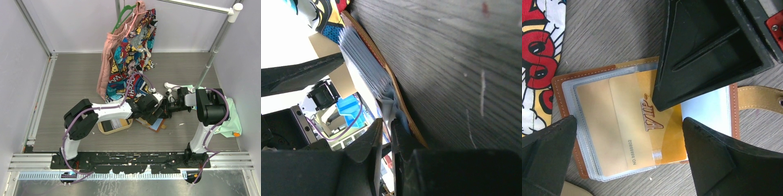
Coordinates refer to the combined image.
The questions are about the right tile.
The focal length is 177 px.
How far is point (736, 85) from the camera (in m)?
0.15
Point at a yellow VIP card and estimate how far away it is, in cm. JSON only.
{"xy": [663, 139], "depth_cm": 15.2}
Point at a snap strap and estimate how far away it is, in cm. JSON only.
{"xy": [768, 100], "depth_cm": 15.0}
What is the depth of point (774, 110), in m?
0.15
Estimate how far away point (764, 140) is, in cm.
17.5
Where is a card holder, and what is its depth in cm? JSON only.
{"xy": [559, 87], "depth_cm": 14.9}
